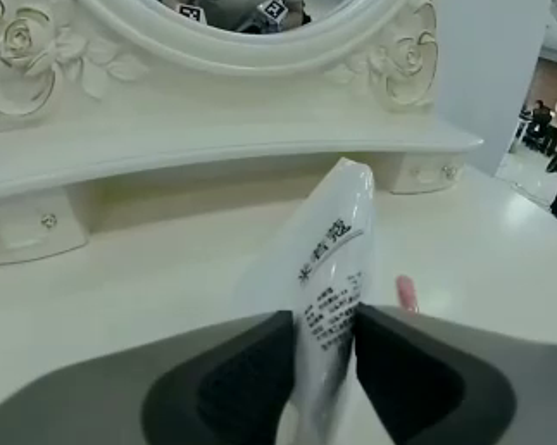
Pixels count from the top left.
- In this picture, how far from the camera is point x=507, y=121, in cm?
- 58.2 centimetres.
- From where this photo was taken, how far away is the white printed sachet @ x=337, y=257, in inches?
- 4.4 inches.
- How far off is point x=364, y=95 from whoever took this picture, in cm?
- 35.8 centimetres.
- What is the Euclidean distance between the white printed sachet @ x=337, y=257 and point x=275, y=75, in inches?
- 10.6 inches.
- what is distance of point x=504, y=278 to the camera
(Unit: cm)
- 22.6 centimetres.
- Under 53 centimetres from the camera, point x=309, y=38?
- Yes.
